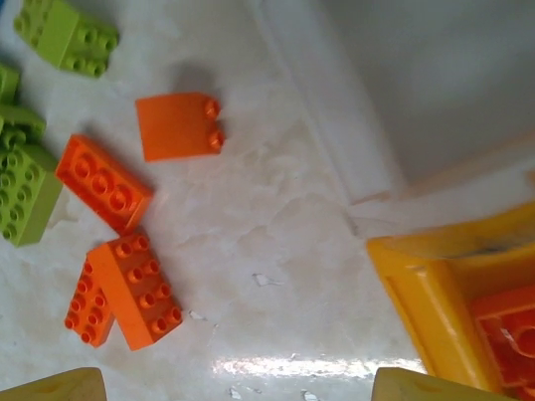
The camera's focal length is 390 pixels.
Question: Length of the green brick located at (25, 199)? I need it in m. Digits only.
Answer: 0.066

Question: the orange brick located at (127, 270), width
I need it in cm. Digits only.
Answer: 3.6

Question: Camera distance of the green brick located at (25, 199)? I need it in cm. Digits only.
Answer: 24.9

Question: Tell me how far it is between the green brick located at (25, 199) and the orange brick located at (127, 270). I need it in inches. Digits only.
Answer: 3.5

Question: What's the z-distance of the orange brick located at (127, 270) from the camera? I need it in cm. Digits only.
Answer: 22.4

